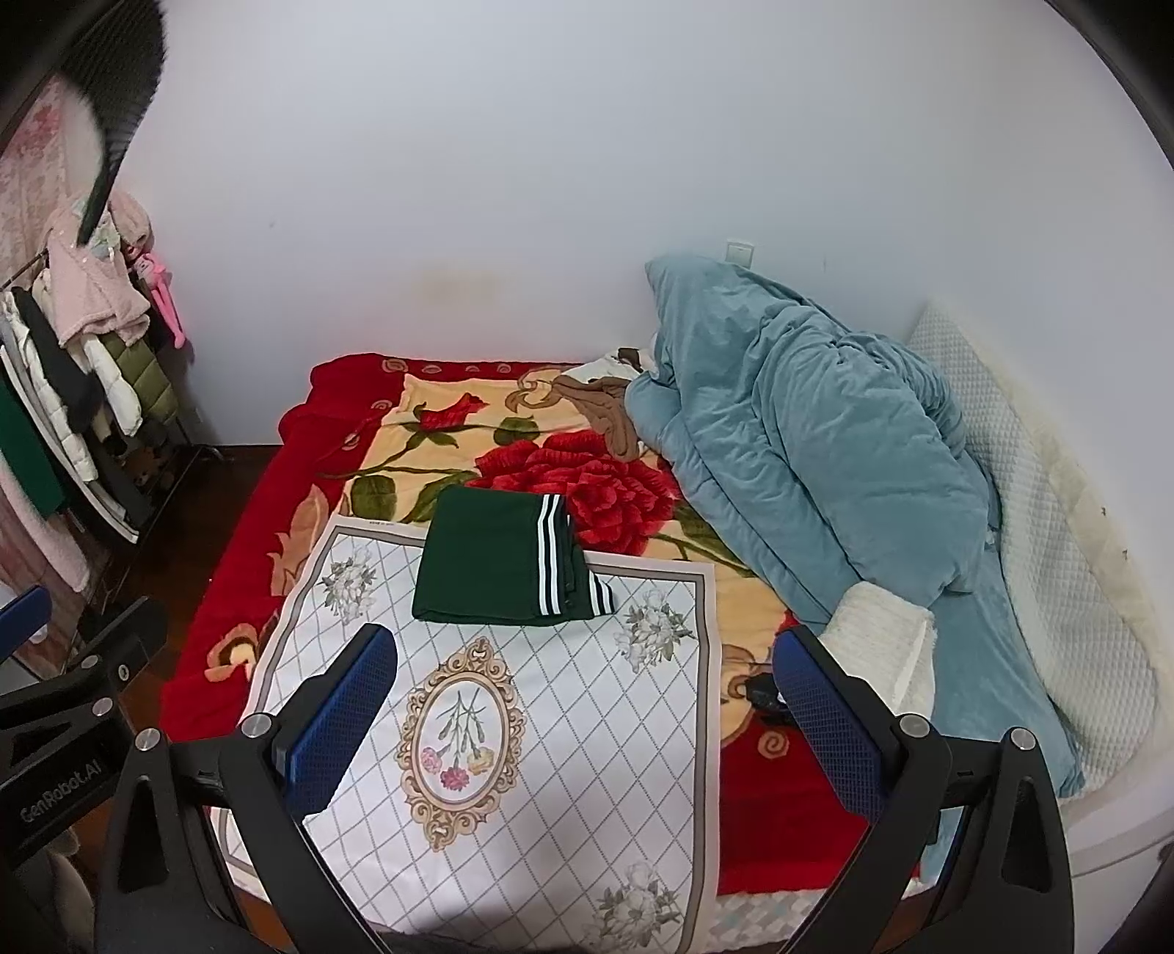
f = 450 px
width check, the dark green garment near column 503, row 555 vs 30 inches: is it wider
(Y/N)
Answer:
N
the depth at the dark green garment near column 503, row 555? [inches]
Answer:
31.4 inches or so.
